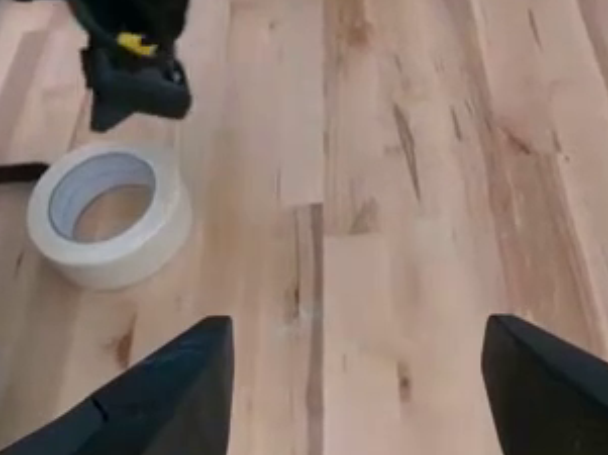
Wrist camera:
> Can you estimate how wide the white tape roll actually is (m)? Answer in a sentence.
From the image, the width of the white tape roll is estimated at 0.111 meters.
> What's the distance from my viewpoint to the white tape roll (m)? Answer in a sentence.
In this image, the depth of the white tape roll is roughly 0.453 meters.
